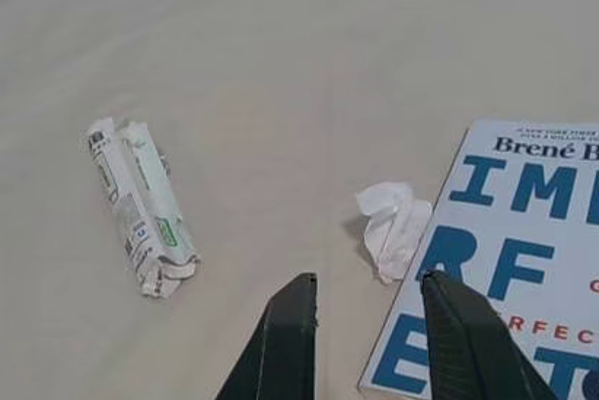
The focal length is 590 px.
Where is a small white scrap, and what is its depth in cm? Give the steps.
Pixel: (153, 231)
Edges: (113, 215), (172, 193)
Size in pixels = √((172 − 113)² + (215 − 193)²) = 63 px
True size ≈ 3.8 cm
Depth = focal length × true size ÷ size in pixels = 590 × 3.8 ÷ 63 = 35.6 cm
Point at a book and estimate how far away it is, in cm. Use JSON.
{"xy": [590, 229], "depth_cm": 29.3}
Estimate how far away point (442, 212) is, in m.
0.324
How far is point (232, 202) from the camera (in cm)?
35.9
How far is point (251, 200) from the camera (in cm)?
35.8
